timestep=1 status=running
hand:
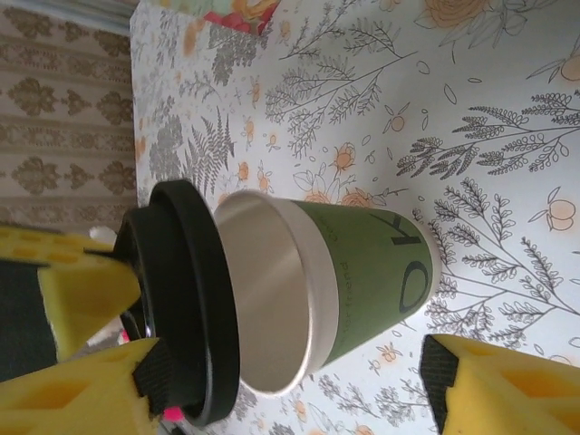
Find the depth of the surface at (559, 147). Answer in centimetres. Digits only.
15.4

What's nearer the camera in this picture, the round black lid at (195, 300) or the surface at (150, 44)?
round black lid at (195, 300)

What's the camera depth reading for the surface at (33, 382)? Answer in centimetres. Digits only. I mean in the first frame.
6.7

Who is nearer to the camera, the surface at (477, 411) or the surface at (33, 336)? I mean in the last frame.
surface at (477, 411)

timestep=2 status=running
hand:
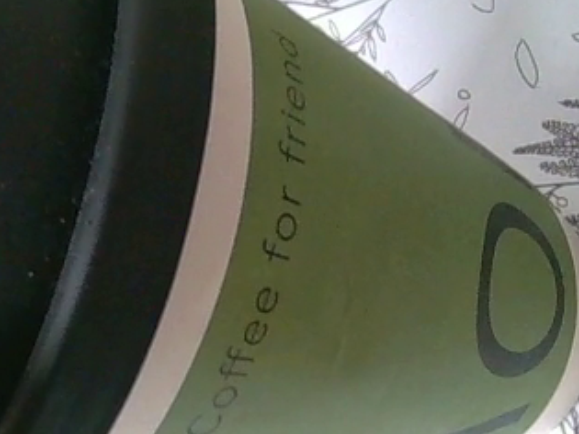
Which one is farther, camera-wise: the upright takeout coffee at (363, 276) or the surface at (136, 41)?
upright takeout coffee at (363, 276)

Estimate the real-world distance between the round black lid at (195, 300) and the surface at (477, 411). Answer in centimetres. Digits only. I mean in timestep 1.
7.5

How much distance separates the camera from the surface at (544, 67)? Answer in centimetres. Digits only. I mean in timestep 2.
16.2

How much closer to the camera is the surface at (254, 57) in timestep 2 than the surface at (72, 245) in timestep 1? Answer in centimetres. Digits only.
7.3

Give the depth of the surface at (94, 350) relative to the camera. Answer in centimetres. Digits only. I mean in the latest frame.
6.2

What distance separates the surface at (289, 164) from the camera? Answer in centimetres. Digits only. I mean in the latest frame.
7.5

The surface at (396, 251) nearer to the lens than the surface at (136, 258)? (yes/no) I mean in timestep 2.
no

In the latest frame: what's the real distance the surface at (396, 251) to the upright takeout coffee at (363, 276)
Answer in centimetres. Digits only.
0.7

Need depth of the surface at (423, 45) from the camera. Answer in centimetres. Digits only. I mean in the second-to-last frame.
20.2

